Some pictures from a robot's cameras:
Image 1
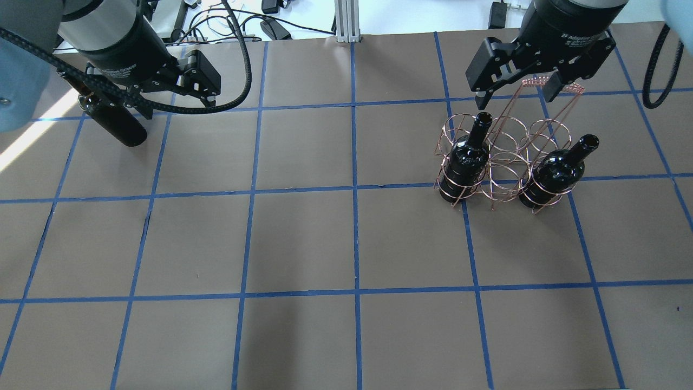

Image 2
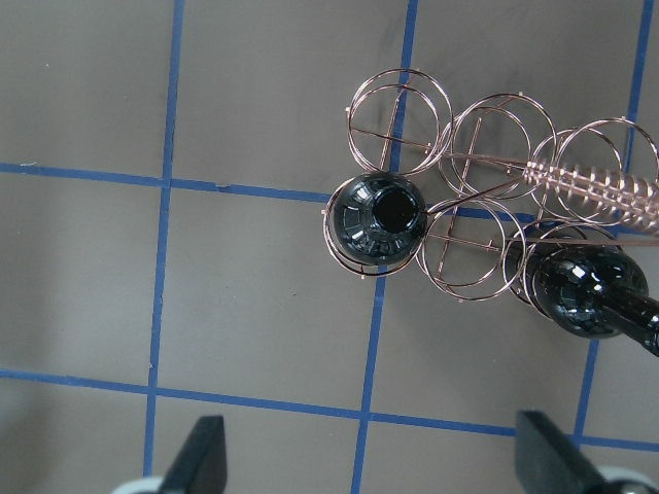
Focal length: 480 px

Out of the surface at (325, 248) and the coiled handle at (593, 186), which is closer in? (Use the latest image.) the coiled handle at (593, 186)
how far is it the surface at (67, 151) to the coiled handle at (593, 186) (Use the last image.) 521 mm
